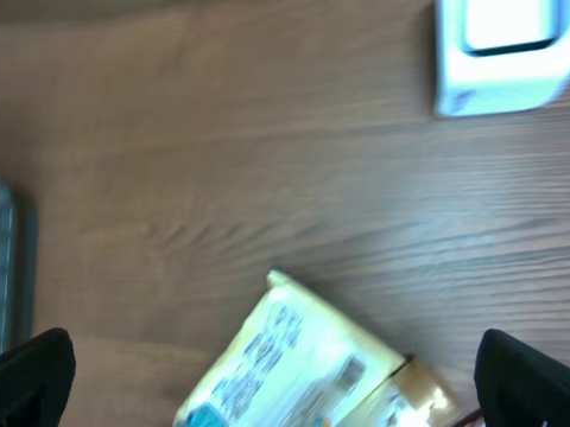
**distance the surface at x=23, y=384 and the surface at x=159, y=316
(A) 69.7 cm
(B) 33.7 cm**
(B) 33.7 cm

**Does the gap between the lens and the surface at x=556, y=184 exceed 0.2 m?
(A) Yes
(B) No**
(A) Yes

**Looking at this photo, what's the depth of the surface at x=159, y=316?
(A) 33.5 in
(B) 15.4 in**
(B) 15.4 in

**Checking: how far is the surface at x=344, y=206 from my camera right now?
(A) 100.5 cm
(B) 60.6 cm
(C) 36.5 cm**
(C) 36.5 cm

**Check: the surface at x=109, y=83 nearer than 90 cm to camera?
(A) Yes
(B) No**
(A) Yes

